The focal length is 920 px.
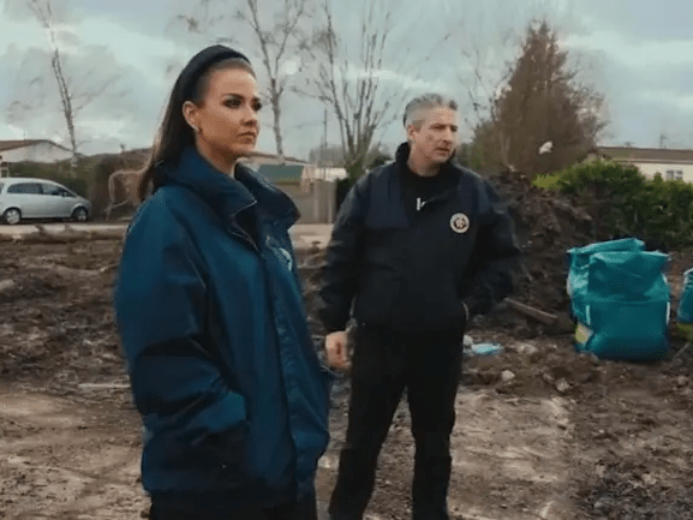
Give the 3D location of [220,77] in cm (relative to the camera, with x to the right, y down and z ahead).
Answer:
(-28, -41, 203)

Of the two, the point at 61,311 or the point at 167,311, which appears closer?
the point at 167,311

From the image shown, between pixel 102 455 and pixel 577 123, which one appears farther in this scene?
pixel 577 123

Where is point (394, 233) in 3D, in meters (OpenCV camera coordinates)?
(0.18, -0.10, 3.50)

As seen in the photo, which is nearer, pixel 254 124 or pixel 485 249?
pixel 254 124

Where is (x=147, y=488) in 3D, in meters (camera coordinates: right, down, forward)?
(-0.43, 0.49, 1.97)

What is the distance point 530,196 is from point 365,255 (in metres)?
7.94

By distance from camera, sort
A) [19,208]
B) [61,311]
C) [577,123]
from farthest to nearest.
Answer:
[577,123] → [19,208] → [61,311]

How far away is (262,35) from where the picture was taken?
35185 mm

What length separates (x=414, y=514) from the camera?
375cm

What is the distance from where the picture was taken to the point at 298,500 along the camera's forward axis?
6.85ft

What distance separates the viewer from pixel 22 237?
2020 cm

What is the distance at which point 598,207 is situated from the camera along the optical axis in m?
13.5

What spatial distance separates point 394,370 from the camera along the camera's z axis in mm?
3532

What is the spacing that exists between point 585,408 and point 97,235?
1651 centimetres

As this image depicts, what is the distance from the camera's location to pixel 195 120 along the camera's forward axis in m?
2.05

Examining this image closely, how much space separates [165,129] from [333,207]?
30.7m

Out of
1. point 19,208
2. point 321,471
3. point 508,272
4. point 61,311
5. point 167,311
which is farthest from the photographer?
point 19,208

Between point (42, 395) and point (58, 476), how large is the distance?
2179 millimetres

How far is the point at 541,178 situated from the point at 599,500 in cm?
1180

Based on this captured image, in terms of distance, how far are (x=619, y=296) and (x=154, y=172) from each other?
594 centimetres

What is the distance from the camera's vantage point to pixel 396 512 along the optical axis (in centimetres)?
422

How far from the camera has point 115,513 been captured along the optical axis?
4242 mm
